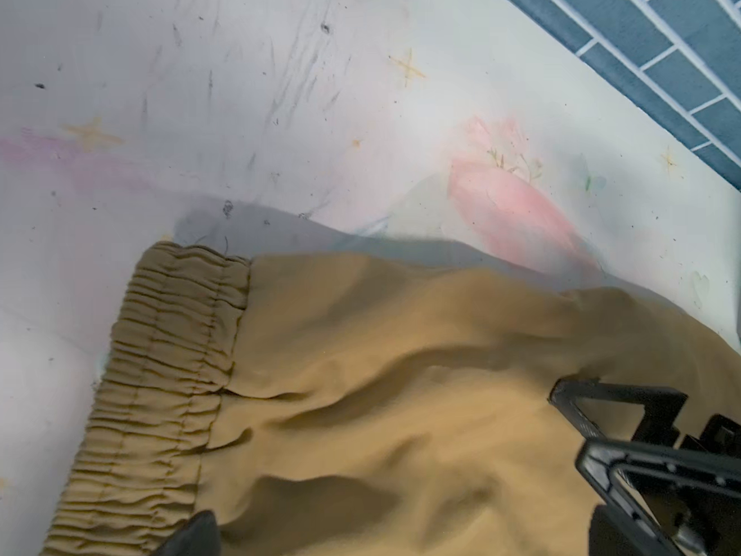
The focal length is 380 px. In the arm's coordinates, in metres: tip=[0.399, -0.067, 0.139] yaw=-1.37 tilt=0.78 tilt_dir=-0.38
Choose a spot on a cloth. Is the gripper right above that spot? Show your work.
Cloth: pixel (322, 397)
Where the gripper would land: (294, 445)
Gap right in the picture ≈ 0.012 m
Gap up in the picture ≈ 0.021 m
Picture right, in the arm's axes = (cos(yaw), sin(yaw)) = (cos(-1.37), sin(-1.37)) = (0.199, -0.980)
Picture up, in the arm's axes = (-sin(yaw), cos(yaw)) = (0.980, 0.199)
Move = gap right × picture right + gap up × picture up = 0.012 × (0.199, -0.980) + 0.021 × (0.980, 0.199) = (0.023, -0.008) m
Target = tip + move = (0.399, -0.067) + (0.023, -0.008) = (0.422, -0.075) m
Length of the move = √(0.023² + (-0.008)²) = 0.024 m
Lined up (within 0.02 m)? 0.024 ≥ 0.02, so no
